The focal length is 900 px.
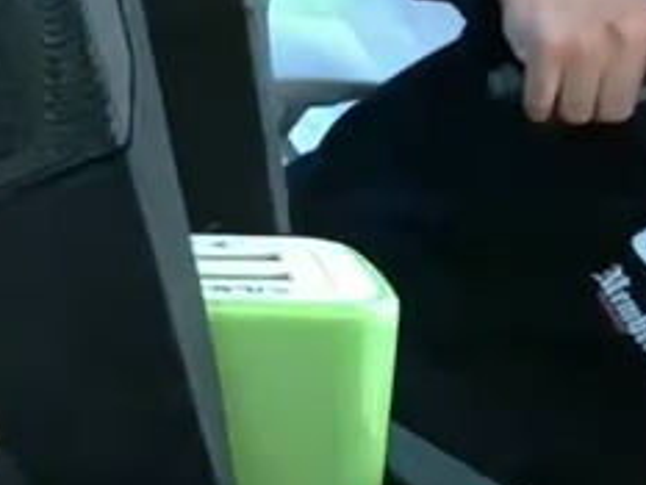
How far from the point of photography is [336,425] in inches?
3.50

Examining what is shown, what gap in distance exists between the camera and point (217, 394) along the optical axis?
0.264ft

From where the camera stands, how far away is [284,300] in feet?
0.288

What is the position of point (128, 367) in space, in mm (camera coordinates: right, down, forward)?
(-15, 10, 68)

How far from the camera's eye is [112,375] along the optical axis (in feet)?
0.223

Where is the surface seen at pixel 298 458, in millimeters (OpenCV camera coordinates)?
(-3, 21, 88)

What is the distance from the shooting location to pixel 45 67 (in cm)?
5.7

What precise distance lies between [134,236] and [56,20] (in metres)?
0.016

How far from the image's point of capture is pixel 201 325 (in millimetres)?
76

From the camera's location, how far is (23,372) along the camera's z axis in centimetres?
6.6

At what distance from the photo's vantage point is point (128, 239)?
0.204 feet

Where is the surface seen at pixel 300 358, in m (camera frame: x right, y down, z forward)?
(-0.002, 0.011, 0.087)

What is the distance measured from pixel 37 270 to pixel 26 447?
0.018 m

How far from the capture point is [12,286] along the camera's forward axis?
61 millimetres

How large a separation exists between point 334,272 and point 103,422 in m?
0.035
